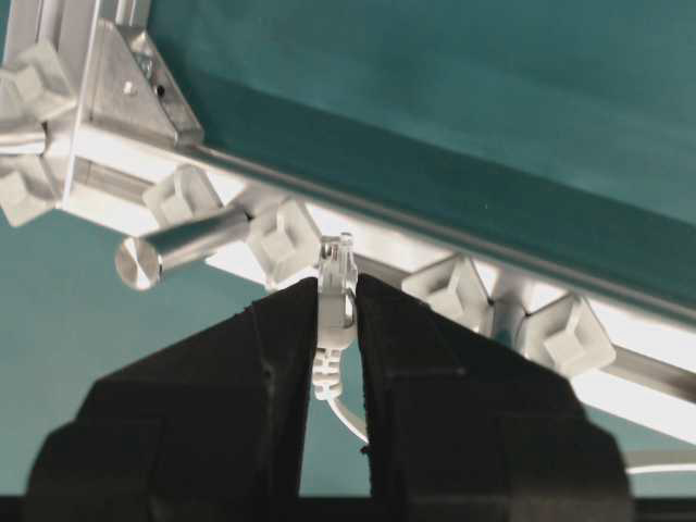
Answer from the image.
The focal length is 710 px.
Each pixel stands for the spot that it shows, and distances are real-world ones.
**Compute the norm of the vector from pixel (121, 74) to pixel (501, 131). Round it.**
approx. 12cm

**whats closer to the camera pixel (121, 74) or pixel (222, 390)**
pixel (222, 390)

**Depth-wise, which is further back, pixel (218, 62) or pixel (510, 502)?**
pixel (218, 62)

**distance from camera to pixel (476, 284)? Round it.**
approx. 19cm

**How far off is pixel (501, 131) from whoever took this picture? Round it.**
approx. 21cm

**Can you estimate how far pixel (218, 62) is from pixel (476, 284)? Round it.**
approx. 11cm

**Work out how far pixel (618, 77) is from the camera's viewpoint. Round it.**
approx. 20cm

